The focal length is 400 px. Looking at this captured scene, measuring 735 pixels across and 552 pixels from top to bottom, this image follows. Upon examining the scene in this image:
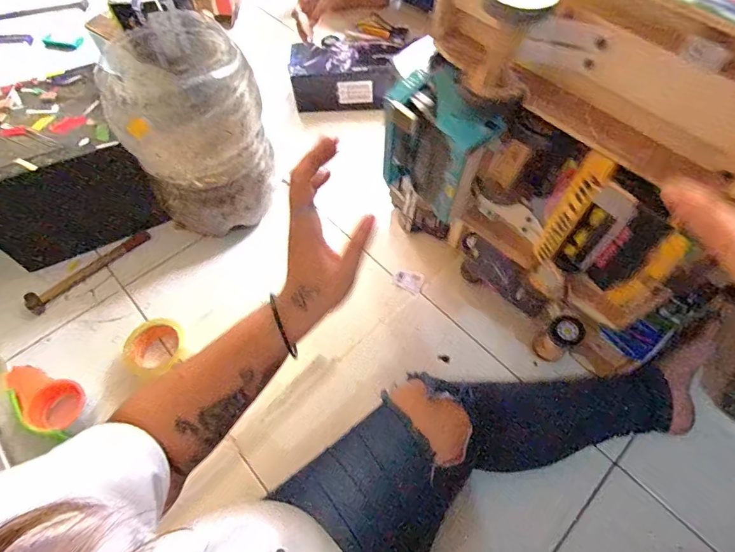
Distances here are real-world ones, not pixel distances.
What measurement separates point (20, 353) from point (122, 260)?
23.0 centimetres

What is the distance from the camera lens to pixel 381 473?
1.520ft

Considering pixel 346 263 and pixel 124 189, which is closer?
pixel 346 263

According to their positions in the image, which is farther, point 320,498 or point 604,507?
point 604,507

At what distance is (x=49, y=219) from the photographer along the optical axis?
30.09 inches

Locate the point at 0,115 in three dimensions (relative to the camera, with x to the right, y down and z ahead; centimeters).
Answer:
(-67.6, -29.6, 74.2)

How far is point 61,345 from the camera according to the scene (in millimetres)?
736

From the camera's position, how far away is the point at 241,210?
0.78 metres

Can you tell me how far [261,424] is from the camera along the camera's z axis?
0.65 meters

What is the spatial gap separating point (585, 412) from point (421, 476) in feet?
0.94

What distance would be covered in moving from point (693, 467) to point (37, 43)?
1826 millimetres

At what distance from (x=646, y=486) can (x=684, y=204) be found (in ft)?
1.80

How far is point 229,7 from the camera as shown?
1.23m

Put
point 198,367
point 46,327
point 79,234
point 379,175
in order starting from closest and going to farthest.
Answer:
point 198,367 < point 46,327 < point 79,234 < point 379,175

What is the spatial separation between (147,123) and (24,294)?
0.44 m

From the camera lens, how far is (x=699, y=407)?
602 millimetres

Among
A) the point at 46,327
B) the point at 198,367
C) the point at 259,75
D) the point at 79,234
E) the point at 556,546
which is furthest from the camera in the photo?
the point at 259,75

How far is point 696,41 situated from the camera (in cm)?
26.1

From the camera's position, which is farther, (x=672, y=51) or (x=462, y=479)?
(x=462, y=479)

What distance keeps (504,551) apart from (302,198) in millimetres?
602

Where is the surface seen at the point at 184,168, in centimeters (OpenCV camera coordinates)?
(-30.5, -17.9, 67.1)

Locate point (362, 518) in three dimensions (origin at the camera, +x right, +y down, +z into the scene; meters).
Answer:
(-0.005, 0.265, 0.440)

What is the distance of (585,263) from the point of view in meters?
0.39
